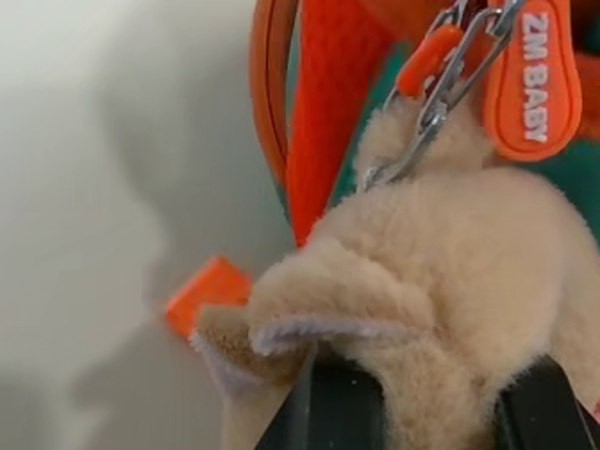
distance from camera to the point at [575, 447] in m? Format: JSON
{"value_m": 0.062}

Where along the depth axis is the point at [470, 75], counting from the camera in m? Format: JSON
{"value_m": 0.091}

What is the depth value of the point at [468, 359] in m? Format: JSON
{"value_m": 0.071}

Is the point at [68, 108] nearer the camera than the point at [384, 199] is? Format: JSON
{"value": false}

Estimate the real-world distance between the point at [552, 406] and the point at [68, 108]. [m] Format: JSON
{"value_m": 0.197}

Say the depth of the point at [411, 233]. [m] Format: JSON
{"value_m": 0.078}

